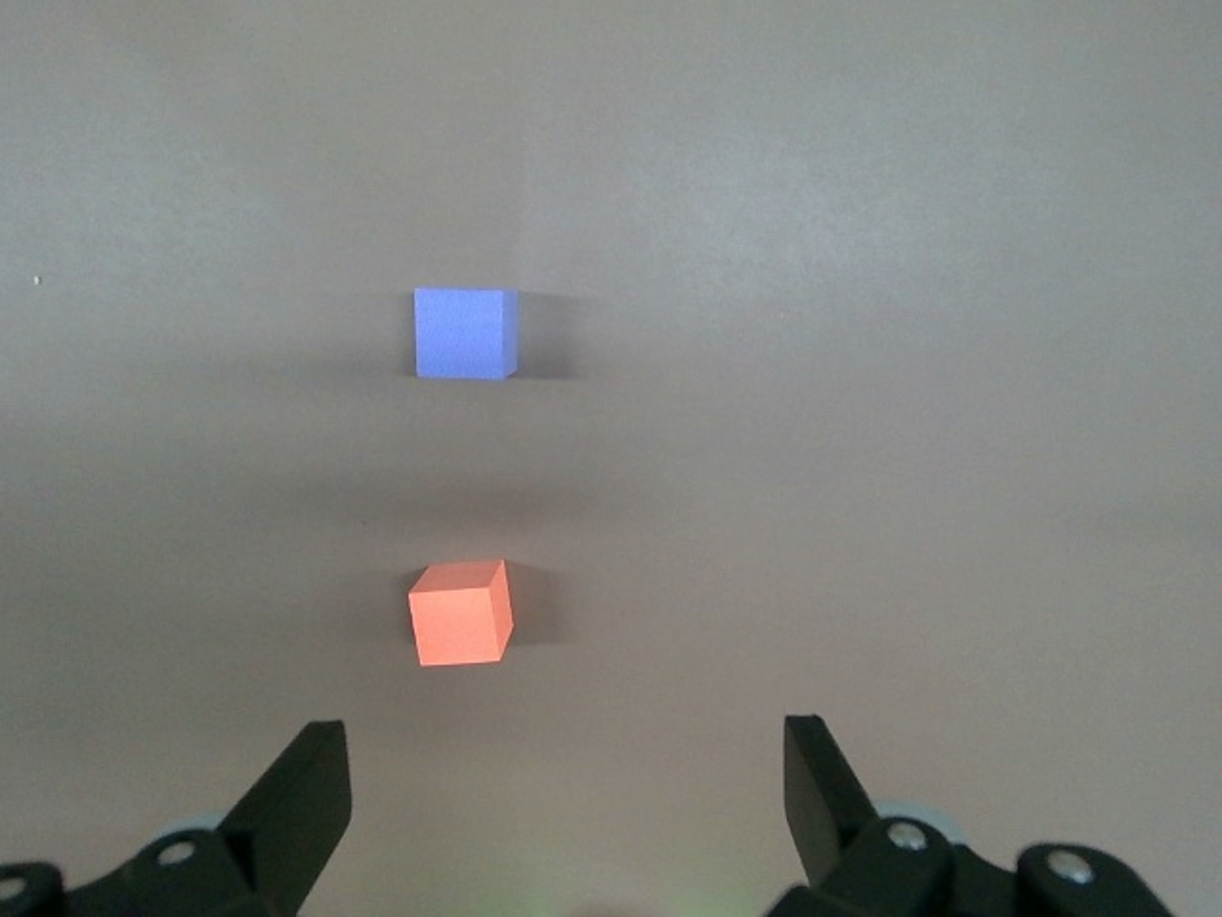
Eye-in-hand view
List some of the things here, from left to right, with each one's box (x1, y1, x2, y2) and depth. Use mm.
orange cube: [409, 560, 514, 667], 549 mm
blue cube: [414, 288, 517, 380], 496 mm

